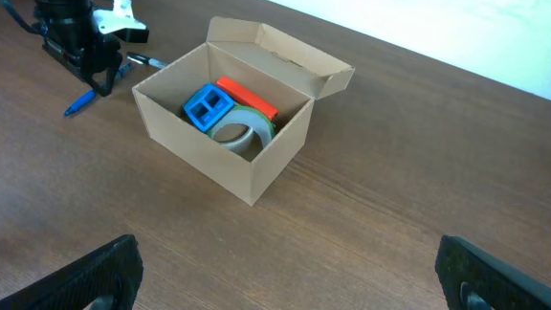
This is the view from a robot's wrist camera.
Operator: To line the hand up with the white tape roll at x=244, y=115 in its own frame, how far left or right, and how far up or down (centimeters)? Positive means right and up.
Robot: [-6.6, -7.7]
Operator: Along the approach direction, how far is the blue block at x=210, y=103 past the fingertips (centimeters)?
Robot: 31.6
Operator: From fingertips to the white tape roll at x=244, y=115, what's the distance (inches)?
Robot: 13.3
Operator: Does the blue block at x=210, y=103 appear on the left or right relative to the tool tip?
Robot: left
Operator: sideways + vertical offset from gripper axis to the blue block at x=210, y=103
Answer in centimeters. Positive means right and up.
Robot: [-10.8, -5.9]
